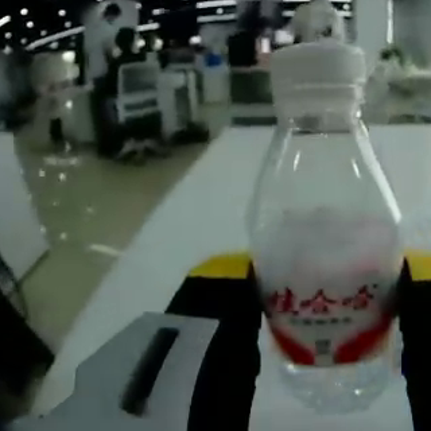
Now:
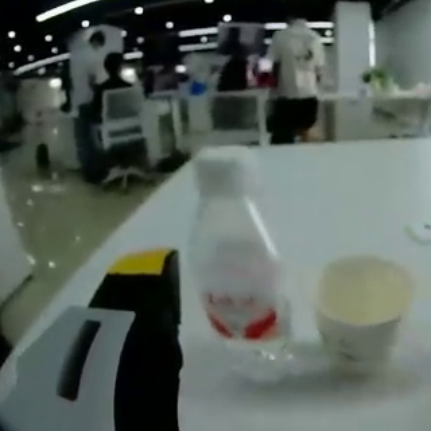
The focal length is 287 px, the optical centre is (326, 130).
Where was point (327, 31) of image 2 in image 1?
[345, 5]
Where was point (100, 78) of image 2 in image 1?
[115, 52]
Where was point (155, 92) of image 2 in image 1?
[171, 65]
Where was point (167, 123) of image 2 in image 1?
[183, 96]
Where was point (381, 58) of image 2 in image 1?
[399, 35]
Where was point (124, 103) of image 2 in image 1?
[140, 76]
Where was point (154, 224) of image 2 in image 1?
[187, 211]
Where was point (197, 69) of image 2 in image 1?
[212, 40]
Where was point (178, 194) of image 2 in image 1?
[207, 179]
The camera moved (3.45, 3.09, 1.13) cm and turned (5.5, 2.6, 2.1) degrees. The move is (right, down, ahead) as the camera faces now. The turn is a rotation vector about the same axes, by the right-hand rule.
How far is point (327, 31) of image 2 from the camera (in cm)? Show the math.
In image 1: (345, 5)
Lens distortion: too large to triangulate
Estimated depth ≈ 547.0 cm
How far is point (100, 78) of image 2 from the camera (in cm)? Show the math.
In image 1: (115, 52)
Lens distortion: too large to triangulate
Estimated depth ≈ 228.6 cm
